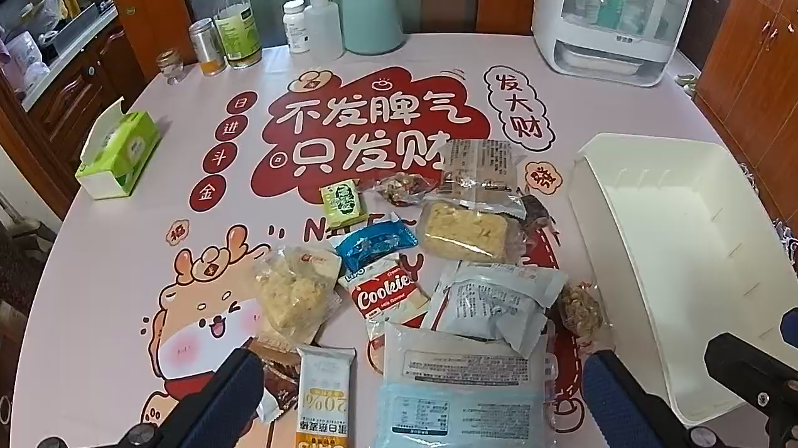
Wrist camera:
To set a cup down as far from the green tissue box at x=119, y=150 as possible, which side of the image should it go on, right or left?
Right.
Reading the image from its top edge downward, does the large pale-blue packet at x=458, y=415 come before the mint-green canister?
No.
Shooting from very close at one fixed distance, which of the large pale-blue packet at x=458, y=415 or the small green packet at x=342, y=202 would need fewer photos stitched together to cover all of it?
The small green packet.
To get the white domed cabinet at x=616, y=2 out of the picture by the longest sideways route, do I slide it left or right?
Left.
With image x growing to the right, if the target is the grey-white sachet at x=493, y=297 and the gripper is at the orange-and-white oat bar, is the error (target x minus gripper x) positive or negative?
Positive.
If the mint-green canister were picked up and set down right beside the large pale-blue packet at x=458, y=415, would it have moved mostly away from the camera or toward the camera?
Toward the camera.
